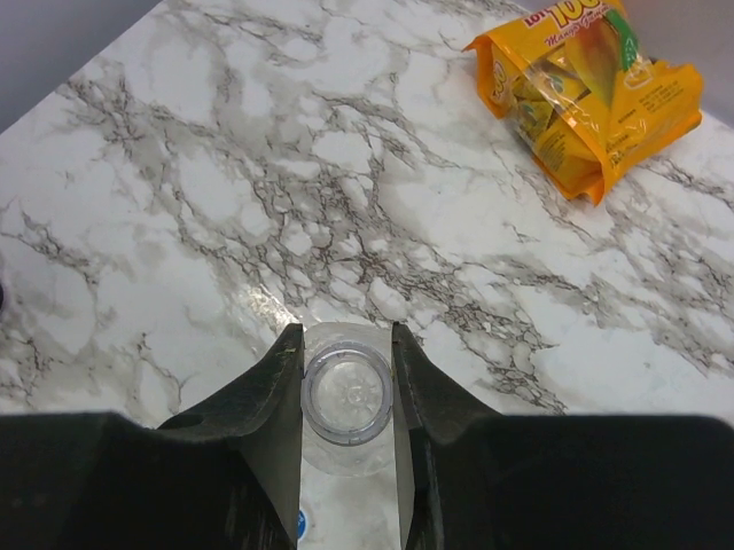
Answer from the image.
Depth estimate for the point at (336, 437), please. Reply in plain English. It's about 141 mm away.
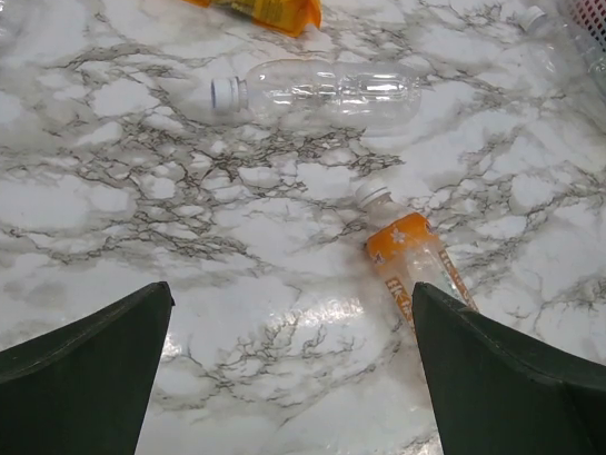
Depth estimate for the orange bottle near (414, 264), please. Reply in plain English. It's about 371 mm away.
